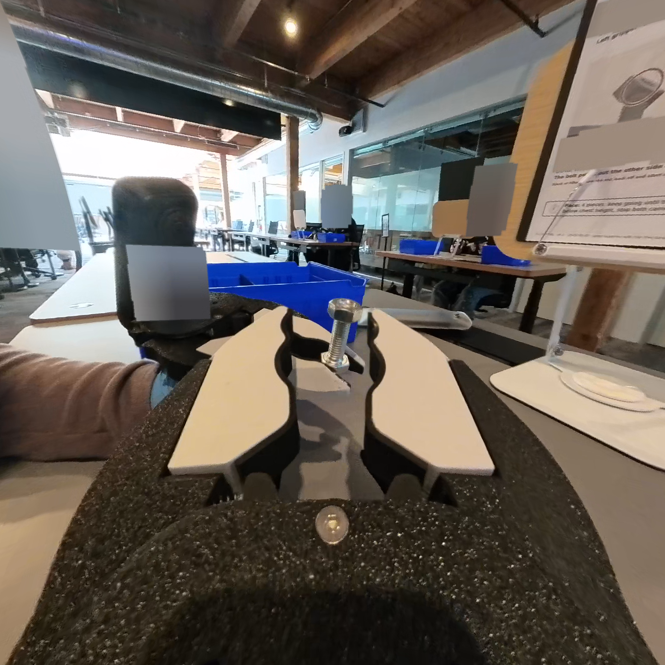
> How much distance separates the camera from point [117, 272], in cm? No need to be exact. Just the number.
18
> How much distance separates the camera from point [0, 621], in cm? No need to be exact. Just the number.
12
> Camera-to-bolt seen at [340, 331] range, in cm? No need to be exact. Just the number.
16
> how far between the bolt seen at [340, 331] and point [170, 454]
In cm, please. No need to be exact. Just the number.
11
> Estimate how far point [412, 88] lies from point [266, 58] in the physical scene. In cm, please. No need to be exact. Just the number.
220
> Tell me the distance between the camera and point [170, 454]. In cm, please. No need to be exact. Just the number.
6
